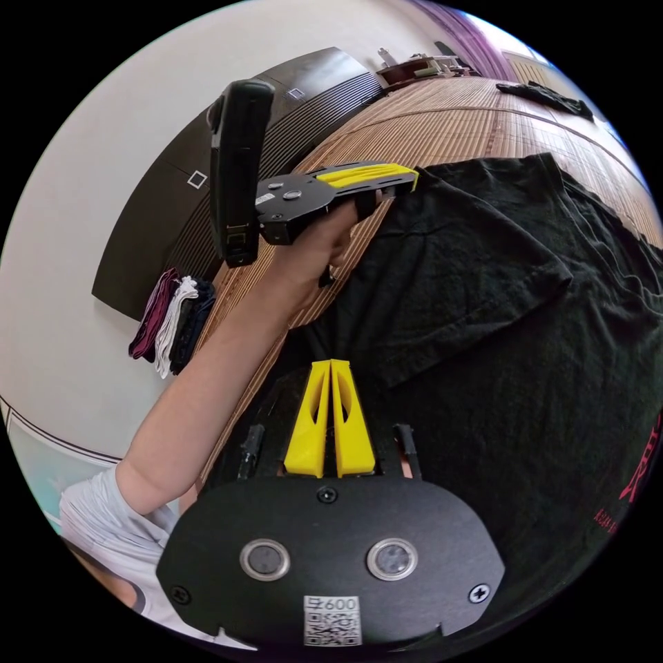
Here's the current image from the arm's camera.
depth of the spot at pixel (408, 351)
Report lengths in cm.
21.7 centimeters
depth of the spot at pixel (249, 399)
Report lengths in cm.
41.6 centimeters
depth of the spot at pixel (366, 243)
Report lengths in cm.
33.2 centimeters
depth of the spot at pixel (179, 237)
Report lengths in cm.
104.0 centimeters
